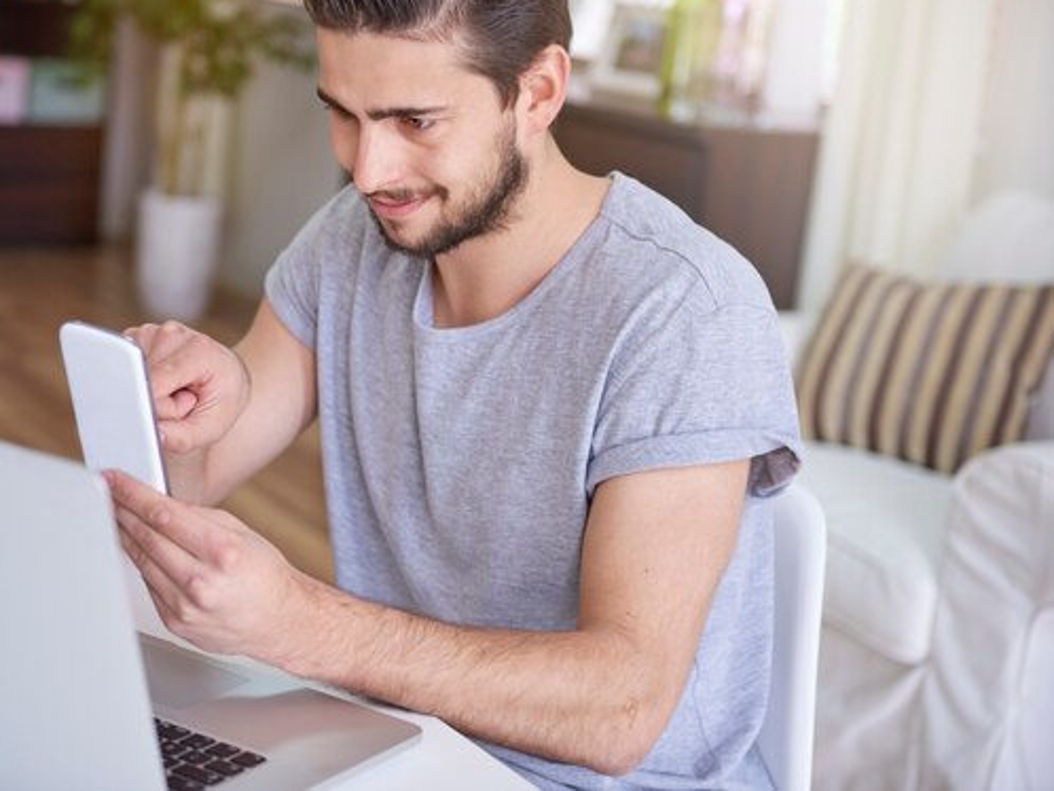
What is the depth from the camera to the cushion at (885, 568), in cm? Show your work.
Edge pixels: (875, 454), (875, 652)
Actual size across the view ≈ 27.1 cm
Size in the image = 652 - 454 = 198 px
Focal length ≈ 1890 px
Distance = focal length * actual size / size in the image = 1890 * 27.1 / 198 = 258.7 cm
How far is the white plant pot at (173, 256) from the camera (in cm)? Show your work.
Edge pixels: (182, 195), (167, 319)
Actual size across the view ≈ 35.3 cm
Size in the image = sqrt((182 - 167)^2 + (319 - 195)^2) = 125 px
Distance = focal length * actual size / size in the image = 1890 * 35.3 / 125 = 533.7 cm
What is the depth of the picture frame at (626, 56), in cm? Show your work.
Edge pixels: (640, 4), (624, 94)
Actual size across the view ≈ 19.5 cm
Size in the image = sqrt((640 - 624)^2 + (94 - 4)^2) = 91 px
Distance = focal length * actual size / size in the image = 1890 * 19.5 / 91 = 405.0 cm
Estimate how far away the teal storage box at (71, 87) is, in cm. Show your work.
Edge pixels: (28, 92), (105, 92)
Actual size across the view ≈ 24.5 cm
Size in the image = 105 - 28 = 77 px
Distance = focal length * actual size / size in the image = 1890 * 24.5 / 77 = 601.4 cm
